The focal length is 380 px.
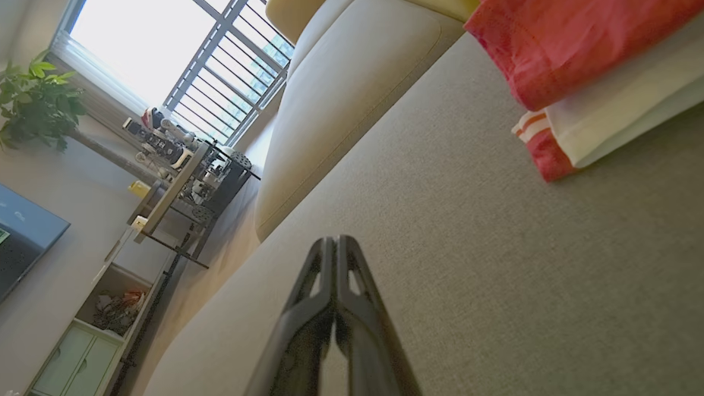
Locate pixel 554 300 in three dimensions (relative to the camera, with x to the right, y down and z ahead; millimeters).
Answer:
(90, 46, 170)

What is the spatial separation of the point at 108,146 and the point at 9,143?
29.21 inches

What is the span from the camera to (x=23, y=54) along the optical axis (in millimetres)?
3494

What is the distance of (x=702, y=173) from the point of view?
0.509 feet

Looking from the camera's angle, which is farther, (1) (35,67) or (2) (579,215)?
(1) (35,67)

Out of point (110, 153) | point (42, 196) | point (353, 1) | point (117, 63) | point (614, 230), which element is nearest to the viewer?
point (614, 230)

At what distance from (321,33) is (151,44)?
2914 mm

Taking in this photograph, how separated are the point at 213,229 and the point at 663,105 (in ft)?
9.966

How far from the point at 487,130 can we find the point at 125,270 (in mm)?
2889

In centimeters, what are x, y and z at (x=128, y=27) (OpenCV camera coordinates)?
(-225.7, -172.9, 371.4)

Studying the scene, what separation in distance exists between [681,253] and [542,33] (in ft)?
0.457

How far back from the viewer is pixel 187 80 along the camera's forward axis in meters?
4.014

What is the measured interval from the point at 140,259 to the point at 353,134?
2616 millimetres

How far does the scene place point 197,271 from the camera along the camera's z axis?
248.3 cm

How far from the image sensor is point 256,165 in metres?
3.168

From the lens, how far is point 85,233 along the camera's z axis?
282.6 cm

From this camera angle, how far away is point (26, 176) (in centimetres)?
280.5

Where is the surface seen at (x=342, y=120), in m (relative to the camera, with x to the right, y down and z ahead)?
(-0.019, -0.142, 0.698)

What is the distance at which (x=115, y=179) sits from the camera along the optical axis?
11.207 ft

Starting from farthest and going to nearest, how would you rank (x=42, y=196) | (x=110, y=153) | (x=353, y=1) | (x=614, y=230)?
(x=110, y=153)
(x=42, y=196)
(x=353, y=1)
(x=614, y=230)

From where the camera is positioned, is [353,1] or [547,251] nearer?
[547,251]

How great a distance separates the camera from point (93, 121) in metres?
3.707

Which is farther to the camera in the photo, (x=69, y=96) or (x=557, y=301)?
(x=69, y=96)
